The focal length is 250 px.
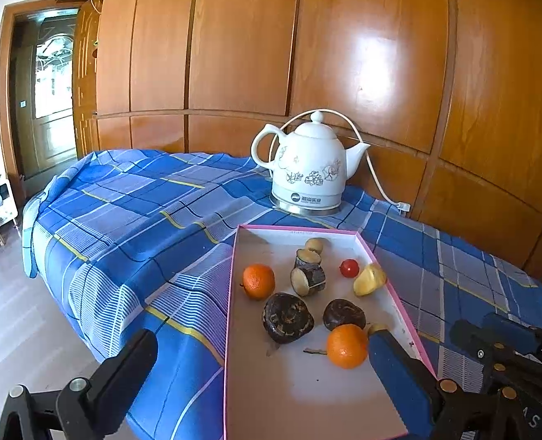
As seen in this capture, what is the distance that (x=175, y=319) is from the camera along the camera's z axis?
0.790 feet

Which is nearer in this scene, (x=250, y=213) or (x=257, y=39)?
(x=250, y=213)

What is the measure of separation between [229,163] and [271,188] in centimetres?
23.0

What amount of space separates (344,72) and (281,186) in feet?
1.133

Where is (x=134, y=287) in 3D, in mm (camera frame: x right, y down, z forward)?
(-155, 73, 251)

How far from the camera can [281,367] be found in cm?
20.2

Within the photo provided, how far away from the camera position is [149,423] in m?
0.138

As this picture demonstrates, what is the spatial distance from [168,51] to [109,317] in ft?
2.998

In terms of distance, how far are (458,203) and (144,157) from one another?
3.151ft

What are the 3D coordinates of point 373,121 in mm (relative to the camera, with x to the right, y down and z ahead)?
(246, -246, 549)

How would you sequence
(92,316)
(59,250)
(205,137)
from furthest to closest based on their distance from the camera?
1. (205,137)
2. (59,250)
3. (92,316)

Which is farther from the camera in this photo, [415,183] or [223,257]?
[415,183]

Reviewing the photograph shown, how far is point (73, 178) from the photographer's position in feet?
1.967

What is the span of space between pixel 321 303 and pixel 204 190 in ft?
1.123

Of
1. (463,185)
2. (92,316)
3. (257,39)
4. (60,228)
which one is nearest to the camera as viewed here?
(92,316)

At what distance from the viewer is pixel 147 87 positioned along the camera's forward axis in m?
0.844

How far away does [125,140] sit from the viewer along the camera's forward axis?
3.388 ft

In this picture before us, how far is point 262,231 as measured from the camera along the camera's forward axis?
37.5cm

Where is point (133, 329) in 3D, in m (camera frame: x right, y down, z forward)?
(-0.145, 0.110, 0.219)

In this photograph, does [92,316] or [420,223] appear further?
[420,223]

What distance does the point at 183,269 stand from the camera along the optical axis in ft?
1.038

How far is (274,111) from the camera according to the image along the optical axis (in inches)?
26.30

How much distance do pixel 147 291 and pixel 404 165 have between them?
0.594m
